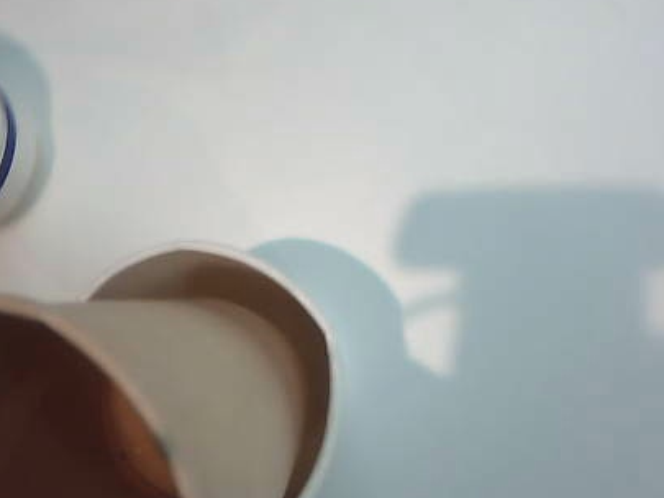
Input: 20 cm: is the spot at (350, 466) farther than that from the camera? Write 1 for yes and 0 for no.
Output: 1
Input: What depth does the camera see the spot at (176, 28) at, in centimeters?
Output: Close to 27.1 cm.
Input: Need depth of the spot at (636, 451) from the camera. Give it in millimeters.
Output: Looks like 241 mm.
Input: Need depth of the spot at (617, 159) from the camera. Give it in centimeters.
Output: Close to 24.8 cm.
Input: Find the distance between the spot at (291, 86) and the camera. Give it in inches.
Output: Approximately 10.4 in.
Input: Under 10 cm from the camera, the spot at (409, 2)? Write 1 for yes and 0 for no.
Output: 0
